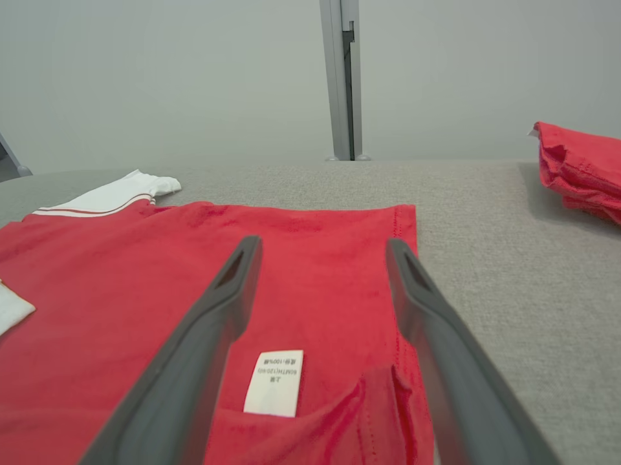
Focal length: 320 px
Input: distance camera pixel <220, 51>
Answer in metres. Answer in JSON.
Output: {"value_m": 0.638}
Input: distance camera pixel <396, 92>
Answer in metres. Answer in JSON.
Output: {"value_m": 0.611}
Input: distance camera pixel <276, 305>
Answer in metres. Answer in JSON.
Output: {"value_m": 0.210}
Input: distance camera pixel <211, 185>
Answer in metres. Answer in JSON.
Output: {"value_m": 0.385}
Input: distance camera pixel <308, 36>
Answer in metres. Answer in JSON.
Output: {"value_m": 0.584}
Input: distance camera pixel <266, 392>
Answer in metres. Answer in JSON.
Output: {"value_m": 0.160}
